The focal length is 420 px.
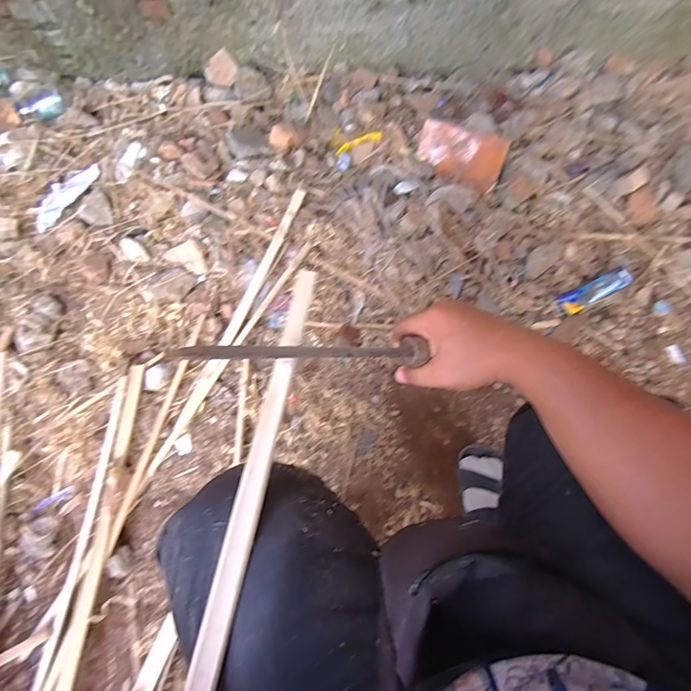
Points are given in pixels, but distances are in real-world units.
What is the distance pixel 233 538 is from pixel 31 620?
618mm

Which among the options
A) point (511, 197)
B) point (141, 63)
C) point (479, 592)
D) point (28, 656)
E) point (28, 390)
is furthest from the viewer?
point (141, 63)

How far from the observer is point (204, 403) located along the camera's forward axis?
817mm

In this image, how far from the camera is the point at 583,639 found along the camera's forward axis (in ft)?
1.030

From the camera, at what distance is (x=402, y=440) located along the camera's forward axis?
0.801 meters

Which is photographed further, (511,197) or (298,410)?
(511,197)

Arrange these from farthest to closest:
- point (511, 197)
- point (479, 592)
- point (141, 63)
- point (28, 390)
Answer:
point (141, 63), point (511, 197), point (28, 390), point (479, 592)

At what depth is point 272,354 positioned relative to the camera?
34.7cm

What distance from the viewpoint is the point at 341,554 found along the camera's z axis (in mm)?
402

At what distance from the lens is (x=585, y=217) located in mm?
985

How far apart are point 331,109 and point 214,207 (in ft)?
1.425

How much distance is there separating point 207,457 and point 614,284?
93.8cm

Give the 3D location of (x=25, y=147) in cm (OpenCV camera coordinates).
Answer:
(-78.5, -48.6, 101.9)

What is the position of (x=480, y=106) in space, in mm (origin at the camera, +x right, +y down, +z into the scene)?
(357, -633, 1099)

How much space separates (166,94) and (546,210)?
1002mm

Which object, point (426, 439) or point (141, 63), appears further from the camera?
point (141, 63)

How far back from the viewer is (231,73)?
110.4 centimetres

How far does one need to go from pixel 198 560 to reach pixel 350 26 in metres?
1.255

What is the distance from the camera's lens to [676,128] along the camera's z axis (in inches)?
44.35

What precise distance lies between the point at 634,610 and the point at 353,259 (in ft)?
2.393

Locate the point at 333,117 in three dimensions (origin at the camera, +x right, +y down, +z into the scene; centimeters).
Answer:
(-3.1, -60.5, 110.3)

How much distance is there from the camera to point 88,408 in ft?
2.548

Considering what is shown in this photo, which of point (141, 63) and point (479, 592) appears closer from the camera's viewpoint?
point (479, 592)
